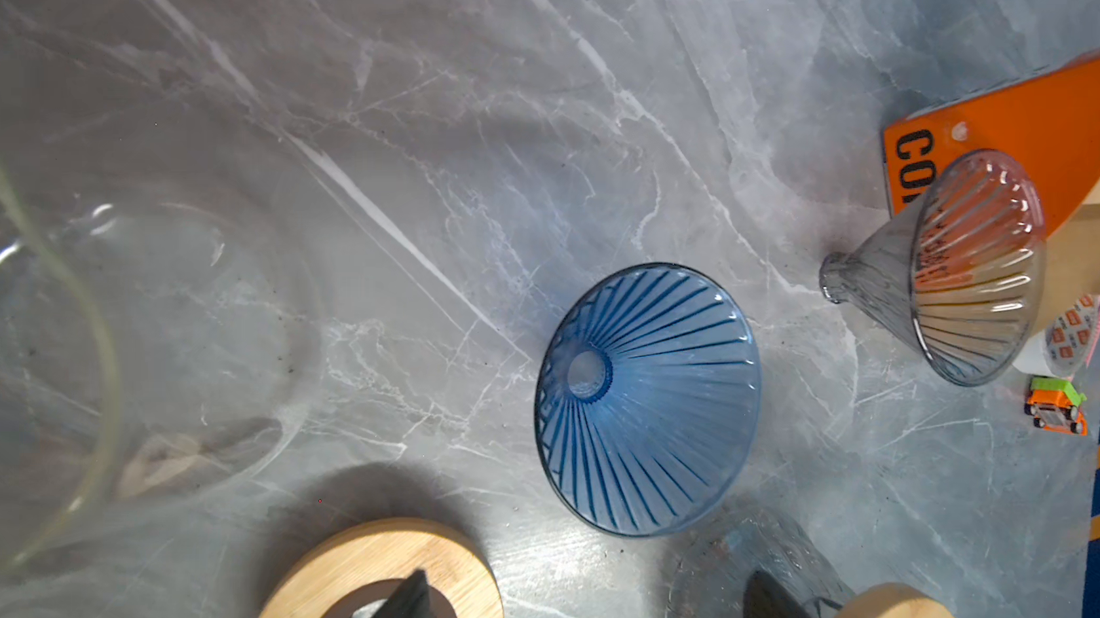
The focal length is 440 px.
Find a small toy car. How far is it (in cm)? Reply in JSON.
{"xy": [1053, 402], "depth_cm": 38.2}
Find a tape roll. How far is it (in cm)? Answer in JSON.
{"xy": [354, 569], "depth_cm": 17.6}
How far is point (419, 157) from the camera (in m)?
0.196
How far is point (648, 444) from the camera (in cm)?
20.2
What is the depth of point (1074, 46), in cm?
38.0
